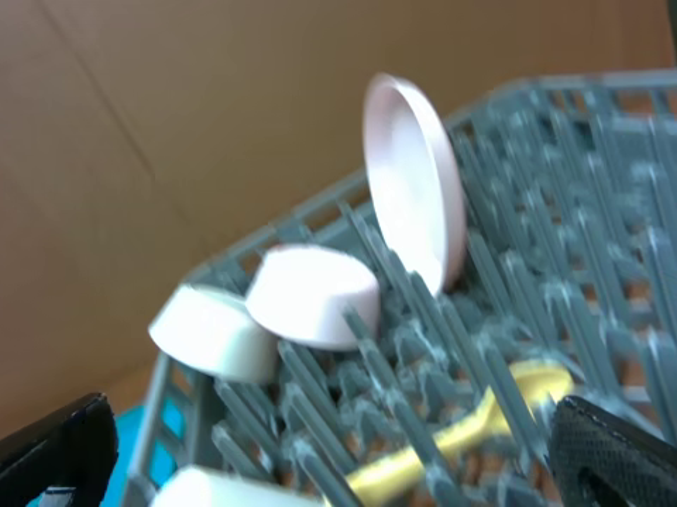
pixel (505, 82) depth (from camera) (cm)	57.4
3D distance between pixel (430, 57) and pixel (521, 151) (cm)	15.9
nearest to cam (pixel (430, 57)|pixel (463, 241))	pixel (463, 241)
Euclidean distance pixel (274, 355) to pixel (463, 241) (cm)	18.5
estimated 3D distance, pixel (196, 426) to pixel (113, 323) (cm)	35.2
